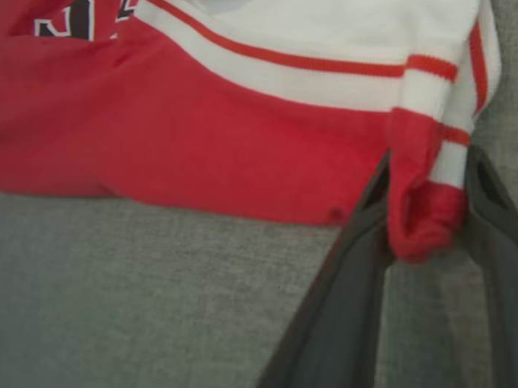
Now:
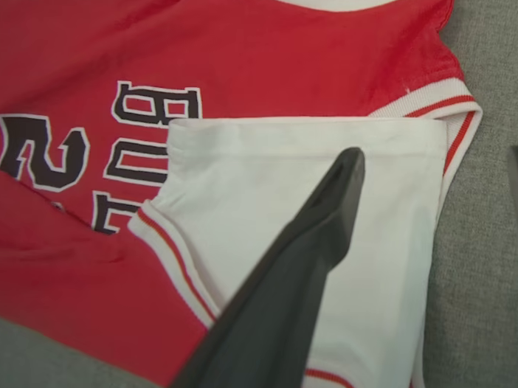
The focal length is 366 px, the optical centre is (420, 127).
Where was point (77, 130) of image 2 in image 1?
moved
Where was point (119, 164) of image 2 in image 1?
moved
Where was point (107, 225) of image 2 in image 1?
moved
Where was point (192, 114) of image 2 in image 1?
moved
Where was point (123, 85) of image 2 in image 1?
moved
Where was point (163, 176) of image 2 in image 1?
moved
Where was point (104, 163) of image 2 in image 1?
moved
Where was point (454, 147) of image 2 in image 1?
moved
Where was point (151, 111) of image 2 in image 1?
moved
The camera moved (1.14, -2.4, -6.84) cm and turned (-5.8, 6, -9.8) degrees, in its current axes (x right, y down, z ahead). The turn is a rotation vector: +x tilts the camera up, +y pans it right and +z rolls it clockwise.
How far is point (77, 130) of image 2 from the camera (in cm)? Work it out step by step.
Same point in image 1: it moved, so can't triangulate
Depth by eye: about 20.5 cm
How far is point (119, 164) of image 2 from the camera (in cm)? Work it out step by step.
Same point in image 1: it moved, so can't triangulate
Depth by eye: about 19.3 cm
